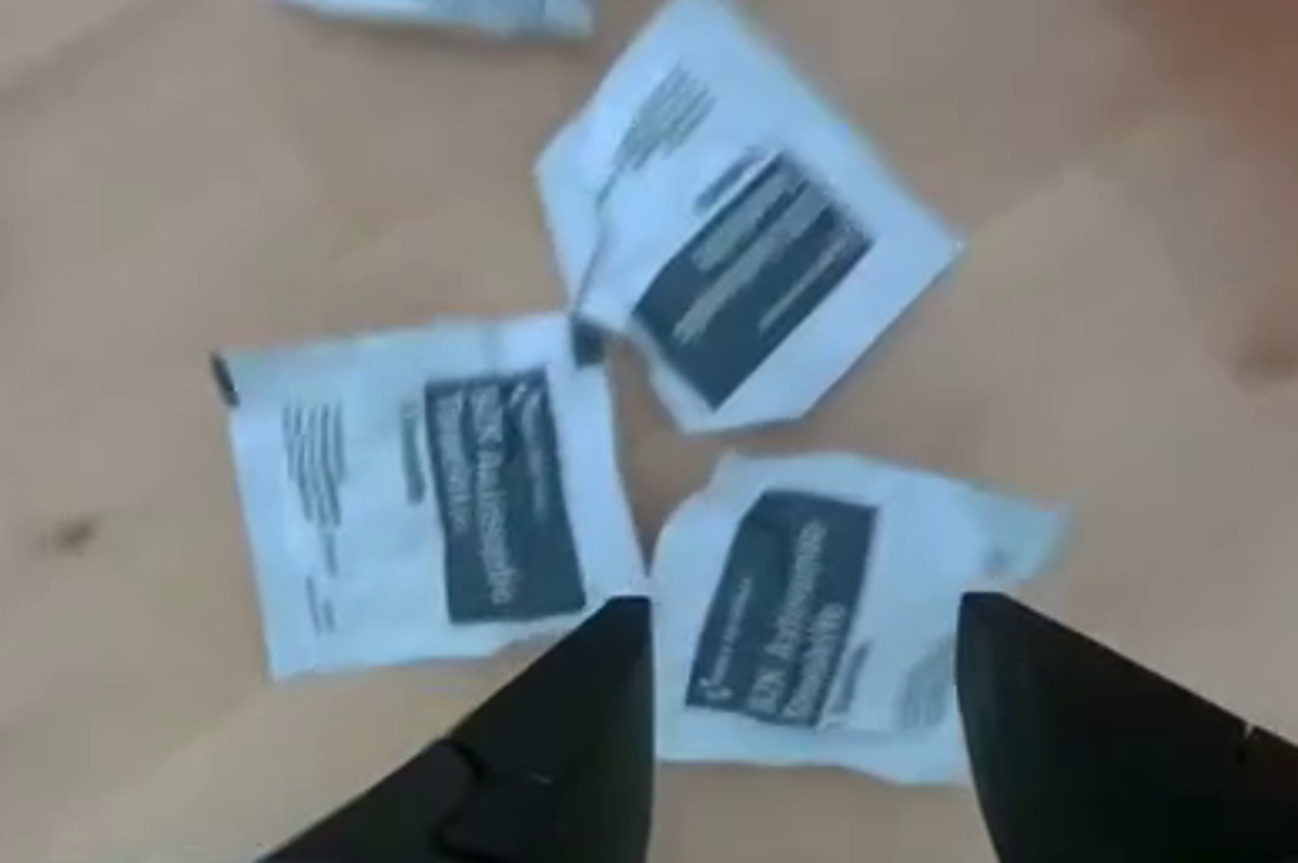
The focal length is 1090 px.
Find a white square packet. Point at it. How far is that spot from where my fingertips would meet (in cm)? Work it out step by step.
Where the fingertips would meet: pixel (798, 631), depth: about 11.0 cm
White square packet: pixel (827, 550), depth: about 15.6 cm
Ahead = object depth - fingertip depth = 15.6 - 11.0 = 4.6 cm
Right of the fingertips: about 0.9 cm
Down from the fingertips: about -0.3 cm
Distance = sqrt(ahead^2 + right^2 + down^2) = sqrt(4.6^2 + 0.9^2 + (-0.3)^2) = 4.7 cm
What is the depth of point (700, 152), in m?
0.16
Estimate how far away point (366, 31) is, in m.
0.16
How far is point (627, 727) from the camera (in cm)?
8.4
